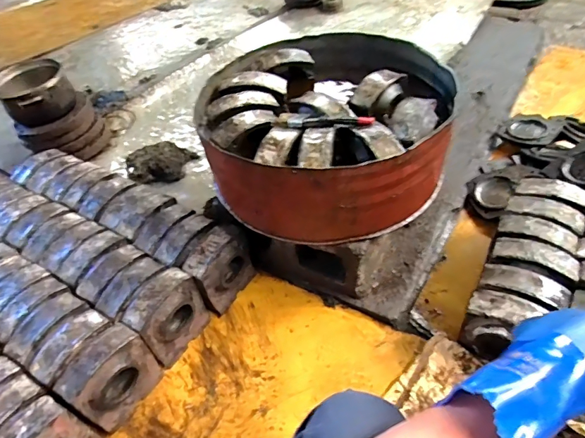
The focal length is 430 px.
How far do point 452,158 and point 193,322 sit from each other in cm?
83.5

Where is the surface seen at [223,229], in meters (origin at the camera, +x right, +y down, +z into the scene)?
(-0.154, 0.024, 0.954)

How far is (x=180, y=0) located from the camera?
2.297 metres

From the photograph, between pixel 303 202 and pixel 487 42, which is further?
pixel 487 42

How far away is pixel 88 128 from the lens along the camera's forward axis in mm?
1353

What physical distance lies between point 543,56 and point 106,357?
1.605 metres

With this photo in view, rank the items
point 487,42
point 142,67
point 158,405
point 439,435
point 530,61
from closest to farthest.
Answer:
1. point 439,435
2. point 158,405
3. point 530,61
4. point 487,42
5. point 142,67

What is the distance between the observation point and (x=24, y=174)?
1139mm

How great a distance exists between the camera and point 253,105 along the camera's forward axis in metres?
0.912

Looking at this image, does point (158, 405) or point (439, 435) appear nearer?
point (439, 435)

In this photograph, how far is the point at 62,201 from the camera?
1.080 m

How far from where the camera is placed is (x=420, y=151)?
771 mm

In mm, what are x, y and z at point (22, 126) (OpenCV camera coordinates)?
(-814, -279, 1283)

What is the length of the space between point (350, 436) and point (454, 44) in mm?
1585

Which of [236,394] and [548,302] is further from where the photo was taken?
[236,394]

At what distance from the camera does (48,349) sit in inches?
31.09

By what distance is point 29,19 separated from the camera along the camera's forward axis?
2.279 m

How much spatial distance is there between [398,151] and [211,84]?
18.89 inches

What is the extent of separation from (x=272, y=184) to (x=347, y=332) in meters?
0.376

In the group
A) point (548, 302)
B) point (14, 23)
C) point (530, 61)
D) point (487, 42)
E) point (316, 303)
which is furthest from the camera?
point (14, 23)

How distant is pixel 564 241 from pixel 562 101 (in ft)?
2.331

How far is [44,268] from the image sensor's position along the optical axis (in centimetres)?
94.0

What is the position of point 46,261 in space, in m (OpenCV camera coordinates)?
(-0.550, 0.095, 0.953)
